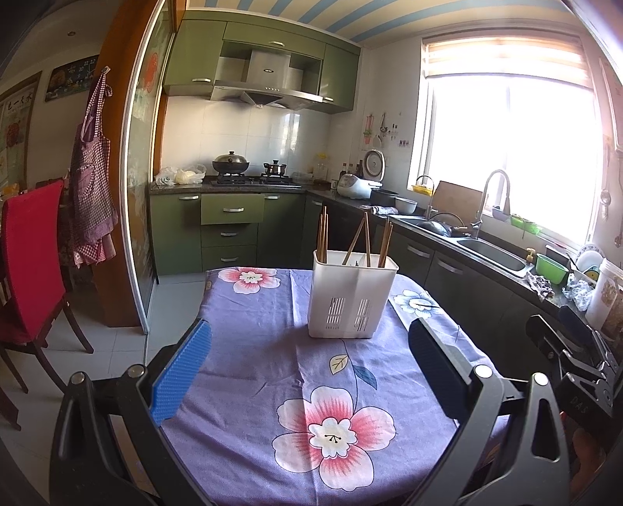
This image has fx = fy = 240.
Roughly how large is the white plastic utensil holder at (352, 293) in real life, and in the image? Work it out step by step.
True size ~ 16.4 cm
Edge pixels: (348, 338), (356, 252)
Size in pixels = sqrt((356 - 348)**2 + (338 - 252)**2) = 86 px
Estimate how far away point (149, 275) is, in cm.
147.2
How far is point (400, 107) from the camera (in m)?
1.616
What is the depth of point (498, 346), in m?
0.644
